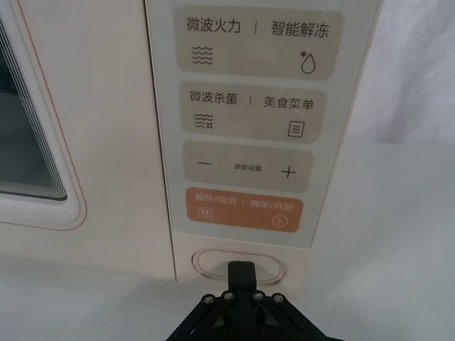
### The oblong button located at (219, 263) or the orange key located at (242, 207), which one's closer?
the orange key

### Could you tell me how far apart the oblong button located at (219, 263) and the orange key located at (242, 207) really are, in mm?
approximately 49 millimeters

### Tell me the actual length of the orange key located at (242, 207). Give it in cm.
approximately 5.9 centimeters

